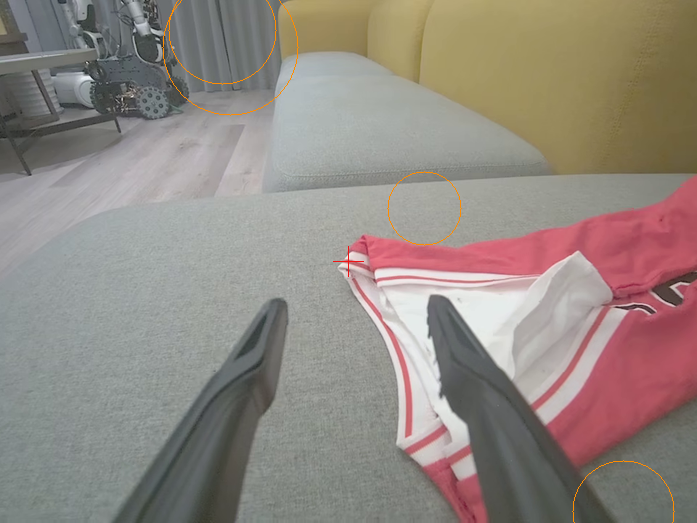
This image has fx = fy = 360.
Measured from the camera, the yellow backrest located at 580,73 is 65.5 centimeters away.
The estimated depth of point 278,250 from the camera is 32.8 centimeters.
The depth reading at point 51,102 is 254.0 centimeters.
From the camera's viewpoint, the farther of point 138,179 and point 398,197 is point 138,179.
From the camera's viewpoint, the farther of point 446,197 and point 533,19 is point 533,19.
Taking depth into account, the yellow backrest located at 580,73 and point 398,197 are 51.7 centimeters apart.
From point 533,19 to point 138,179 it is 150.8 centimeters.
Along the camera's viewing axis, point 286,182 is 63.2 centimeters out.
